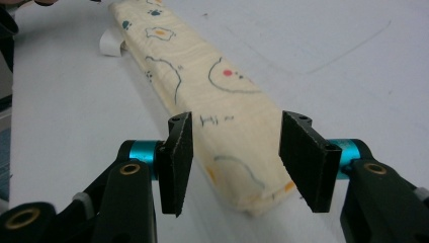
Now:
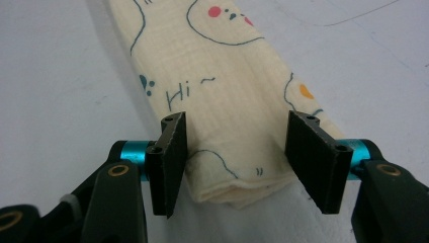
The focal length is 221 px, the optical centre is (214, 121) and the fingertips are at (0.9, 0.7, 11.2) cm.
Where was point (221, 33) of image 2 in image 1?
[233, 86]
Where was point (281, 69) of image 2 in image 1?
[276, 113]
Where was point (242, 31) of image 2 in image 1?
[248, 86]
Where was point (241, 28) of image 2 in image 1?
[248, 84]
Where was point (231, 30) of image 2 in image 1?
[240, 84]
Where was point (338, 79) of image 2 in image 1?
[321, 113]
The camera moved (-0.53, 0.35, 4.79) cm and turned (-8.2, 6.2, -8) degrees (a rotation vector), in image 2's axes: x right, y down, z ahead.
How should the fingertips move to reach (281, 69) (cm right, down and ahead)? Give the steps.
Match in image 1: (276, 113)
Lens distortion: small
Corrected for the turn = (276, 113) rotated by (8.2, -6.2, 8) degrees = (254, 89)
Parallax in x = 254 - 281 = -27 px
Pixels from centre = 254 - 214 = 40 px
Depth = (focal length × move right - pixels from centre × move ahead) / parallax = (221 × (-0.53) - 40 × 4.79) / (-27) = (-117.13 - 191.6) / (-27) = -308.73 / (-27) = 11.4 cm
Right of the camera = (x - centre x) × depth / focal length = (281 - 214) × 11.4 / 221 = 3.5 cm
Down from the camera = (y - centre y) × depth / focal length = (69 - 121) × 11.4 / 221 = -2.7 cm
Offset = (right, down, depth) - fingertips = (3.5, -2.7, 11.4) - (0.9, 0.7, 11.2) = (2.6, -3.4, 0.2) cm
Is that point where the fingertips would close? no
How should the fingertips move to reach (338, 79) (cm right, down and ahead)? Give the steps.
Match in image 1: (321, 113)
Lens distortion: small
Corrected for the turn = (321, 113) rotated by (8.2, -6.2, 8) degrees = (296, 95)
Parallax in x = 296 - 338 = -42 px
Pixels from centre = 296 - 214 = 82 px
Depth = (focal length × move right - pixels from centre × move ahead) / parallax = (221 × (-0.53) - 82 × 4.79) / (-42) = (-117.13 - 392.78) / (-42) = -509.91 / (-42) = 12.1 cm
Right of the camera = (x - centre x) × depth / focal length = (338 - 214) × 12.1 / 221 = 6.8 cm
Down from the camera = (y - centre y) × depth / focal length = (79 - 121) × 12.1 / 221 = -2.3 cm
Offset = (right, down, depth) - fingertips = (6.8, -2.3, 12.1) - (0.9, 0.7, 11.2) = (5.9, -3.0, 0.9) cm
Is that point where the fingertips would close? no
